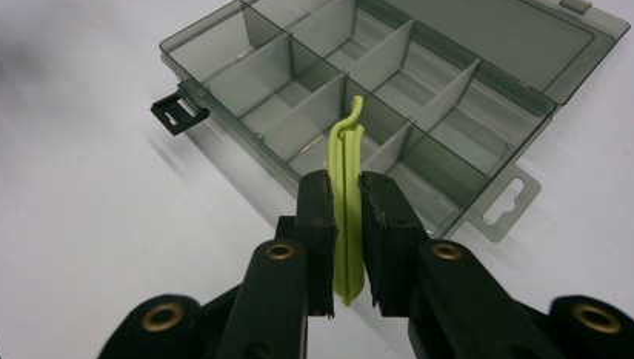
I'm trying to figure out if the spot at column 385, row 65 or the spot at column 388, row 347 is closer to the camera. Which? Return JSON.
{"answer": "spot at column 388, row 347"}
I'm trying to figure out if the spot at column 36, row 111 or the spot at column 96, row 338 is closer to the camera. Which? Return JSON.
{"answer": "spot at column 96, row 338"}
I'm trying to figure out if the spot at column 545, row 174 or the spot at column 416, row 133 is closer to the camera. Which? Return JSON.
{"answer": "spot at column 416, row 133"}
distance from camera to the spot at column 266, row 14, in cm? Return JSON.
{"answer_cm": 24.6}
How much is the distance from the spot at column 36, row 111 to the spot at column 266, row 14, in cm? Return JSON.
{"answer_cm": 17.8}
I need the actual distance from the spot at column 96, row 338 to the spot at column 385, row 65, not the on-screen one. Give it in cm. Return JSON.
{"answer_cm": 22.7}
distance the spot at column 388, row 347 and the spot at column 416, row 133
Give it in cm. Return JSON.
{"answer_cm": 10.7}
